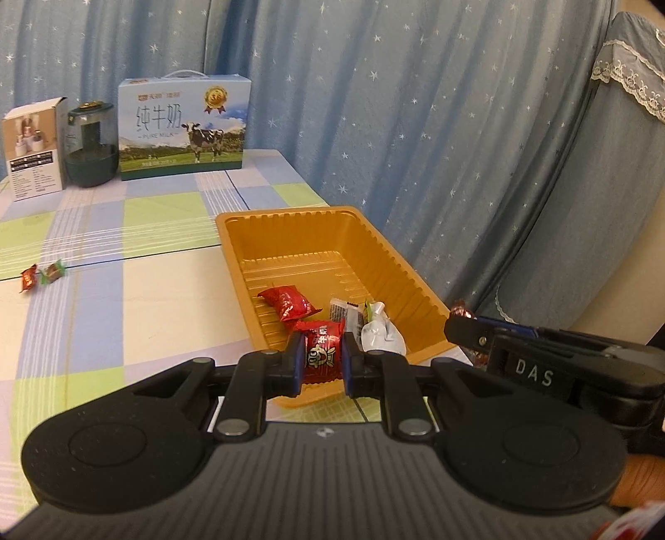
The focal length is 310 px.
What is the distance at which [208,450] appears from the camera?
0.170 ft

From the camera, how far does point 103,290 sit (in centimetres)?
31.9

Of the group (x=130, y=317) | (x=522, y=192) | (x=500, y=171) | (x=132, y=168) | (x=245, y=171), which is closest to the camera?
(x=130, y=317)

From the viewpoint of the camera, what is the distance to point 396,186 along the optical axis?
3.468 ft

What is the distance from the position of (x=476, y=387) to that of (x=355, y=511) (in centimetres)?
5.7

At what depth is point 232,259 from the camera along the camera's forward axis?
32.3 cm

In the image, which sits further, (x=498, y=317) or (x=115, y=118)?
(x=498, y=317)

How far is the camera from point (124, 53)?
0.57m

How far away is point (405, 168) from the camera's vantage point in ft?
3.33

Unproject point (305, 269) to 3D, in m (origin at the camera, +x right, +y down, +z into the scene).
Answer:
(-0.027, 0.009, 0.437)

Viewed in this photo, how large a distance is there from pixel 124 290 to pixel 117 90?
2.253ft

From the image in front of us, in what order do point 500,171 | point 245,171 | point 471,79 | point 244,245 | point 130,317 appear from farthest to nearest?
point 500,171 → point 471,79 → point 245,171 → point 244,245 → point 130,317

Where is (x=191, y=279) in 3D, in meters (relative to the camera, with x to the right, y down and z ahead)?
(-0.170, 0.021, 0.373)

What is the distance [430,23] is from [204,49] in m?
0.62

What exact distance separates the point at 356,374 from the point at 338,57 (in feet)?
2.75

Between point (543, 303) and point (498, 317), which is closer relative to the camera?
point (543, 303)

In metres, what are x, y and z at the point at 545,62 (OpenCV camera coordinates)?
(0.712, -0.646, 0.648)

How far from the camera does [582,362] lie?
80mm

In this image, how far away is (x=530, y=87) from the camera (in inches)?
28.55

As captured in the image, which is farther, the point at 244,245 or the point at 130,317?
the point at 244,245

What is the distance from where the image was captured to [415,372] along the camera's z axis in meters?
0.09

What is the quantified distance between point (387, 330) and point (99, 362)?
12.30 inches

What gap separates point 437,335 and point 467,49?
895 millimetres
